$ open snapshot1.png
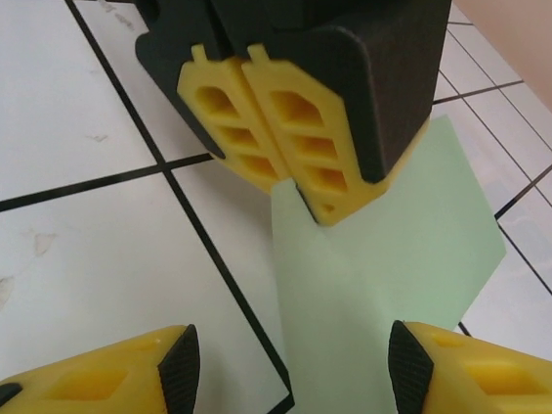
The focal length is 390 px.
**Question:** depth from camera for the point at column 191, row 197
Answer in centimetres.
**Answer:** 15.6

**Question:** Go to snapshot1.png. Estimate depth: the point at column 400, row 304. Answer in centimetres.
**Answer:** 16.7

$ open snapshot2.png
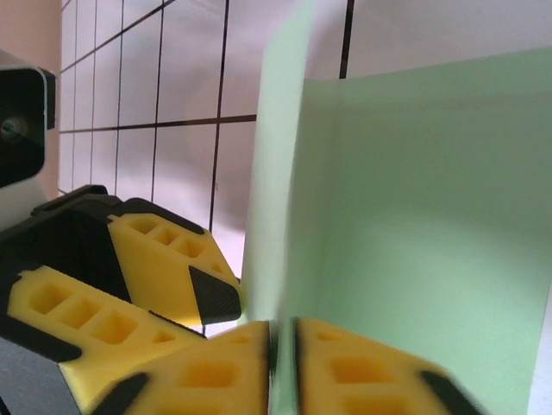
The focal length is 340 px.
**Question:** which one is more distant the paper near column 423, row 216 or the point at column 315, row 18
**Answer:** point at column 315, row 18

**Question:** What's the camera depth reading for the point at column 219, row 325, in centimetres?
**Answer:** 23.0

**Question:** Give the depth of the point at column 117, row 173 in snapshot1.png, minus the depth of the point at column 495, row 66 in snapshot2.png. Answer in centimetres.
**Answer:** 3.6

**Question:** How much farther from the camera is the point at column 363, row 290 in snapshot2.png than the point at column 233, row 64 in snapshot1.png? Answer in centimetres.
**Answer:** 7.2

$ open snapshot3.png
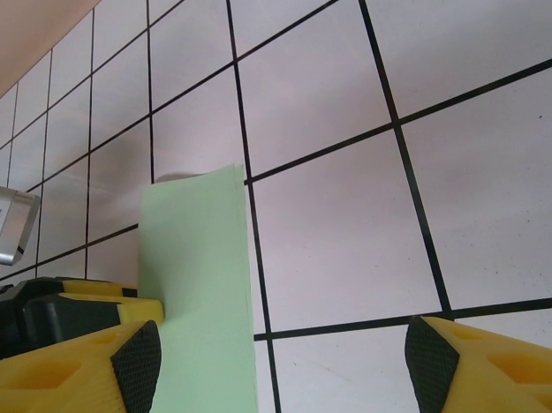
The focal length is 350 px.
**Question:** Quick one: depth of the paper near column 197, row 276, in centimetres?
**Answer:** 24.7

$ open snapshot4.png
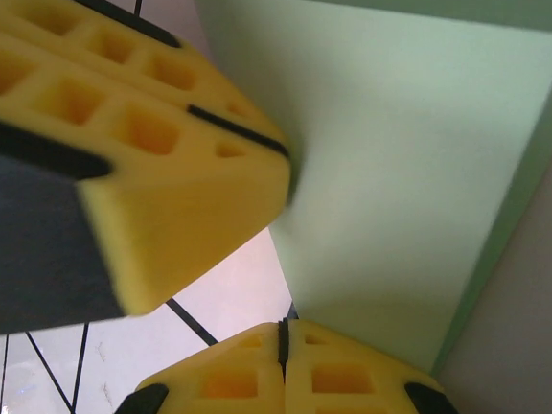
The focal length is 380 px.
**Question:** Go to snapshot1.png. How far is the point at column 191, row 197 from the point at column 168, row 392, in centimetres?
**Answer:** 9.1

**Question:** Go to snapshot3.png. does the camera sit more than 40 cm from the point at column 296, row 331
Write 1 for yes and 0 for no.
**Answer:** 0

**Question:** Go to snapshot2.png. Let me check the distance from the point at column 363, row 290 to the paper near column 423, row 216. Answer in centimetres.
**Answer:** 4.2

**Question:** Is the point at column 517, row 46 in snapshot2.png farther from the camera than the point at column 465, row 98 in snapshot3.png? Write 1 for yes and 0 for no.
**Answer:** 0

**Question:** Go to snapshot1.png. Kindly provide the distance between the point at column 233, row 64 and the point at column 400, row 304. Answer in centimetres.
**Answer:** 13.1

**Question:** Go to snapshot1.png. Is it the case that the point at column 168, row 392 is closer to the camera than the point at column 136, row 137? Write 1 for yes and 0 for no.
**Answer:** 1

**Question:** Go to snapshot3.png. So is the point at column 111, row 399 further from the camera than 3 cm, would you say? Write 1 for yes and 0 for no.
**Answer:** 1

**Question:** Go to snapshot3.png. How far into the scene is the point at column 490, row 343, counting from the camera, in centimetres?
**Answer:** 7.2

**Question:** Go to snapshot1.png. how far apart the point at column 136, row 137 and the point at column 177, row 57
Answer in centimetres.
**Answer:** 8.5

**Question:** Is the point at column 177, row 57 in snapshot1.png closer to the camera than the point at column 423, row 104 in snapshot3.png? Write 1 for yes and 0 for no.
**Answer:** 1

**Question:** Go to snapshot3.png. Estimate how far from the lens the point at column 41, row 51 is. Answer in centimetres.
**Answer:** 50.4

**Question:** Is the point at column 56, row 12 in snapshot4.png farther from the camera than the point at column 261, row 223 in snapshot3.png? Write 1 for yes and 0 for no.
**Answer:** 0

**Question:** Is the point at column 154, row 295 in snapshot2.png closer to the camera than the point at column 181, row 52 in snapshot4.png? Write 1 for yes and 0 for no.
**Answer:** 0

